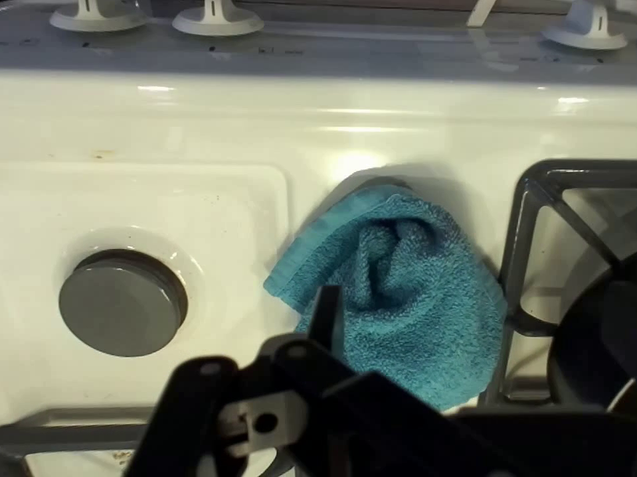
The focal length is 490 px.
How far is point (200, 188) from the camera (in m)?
0.320
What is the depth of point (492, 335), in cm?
32.0
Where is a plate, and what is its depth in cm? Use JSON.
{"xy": [234, 225], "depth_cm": 33.7}
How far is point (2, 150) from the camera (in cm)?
29.0
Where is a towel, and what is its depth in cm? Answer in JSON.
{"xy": [427, 331], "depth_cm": 28.8}
